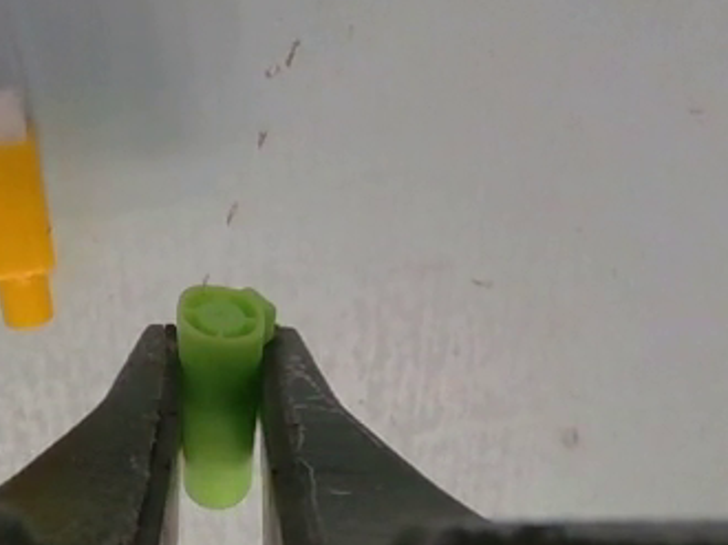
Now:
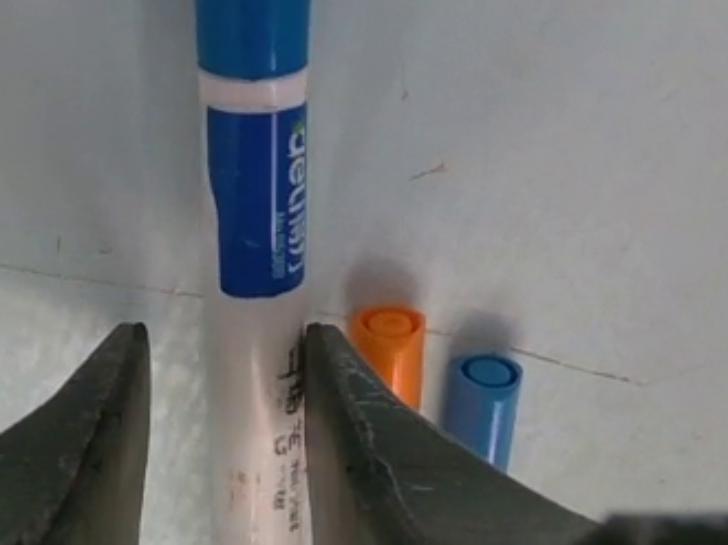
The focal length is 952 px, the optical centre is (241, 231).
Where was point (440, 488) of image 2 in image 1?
on the gripper
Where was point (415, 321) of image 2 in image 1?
out of view
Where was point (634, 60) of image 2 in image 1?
out of view
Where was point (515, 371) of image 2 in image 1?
out of view
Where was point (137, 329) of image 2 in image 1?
on the gripper
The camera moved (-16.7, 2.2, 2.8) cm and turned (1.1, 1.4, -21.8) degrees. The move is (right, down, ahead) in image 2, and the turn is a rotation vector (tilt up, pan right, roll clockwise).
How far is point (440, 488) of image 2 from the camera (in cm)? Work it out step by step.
Match in image 1: it moves with the camera, so can't triangulate
Estimated depth ≈ 8.4 cm
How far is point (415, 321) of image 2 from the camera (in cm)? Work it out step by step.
Match in image 1: out of view, so can't triangulate
Estimated depth ≈ 15.1 cm
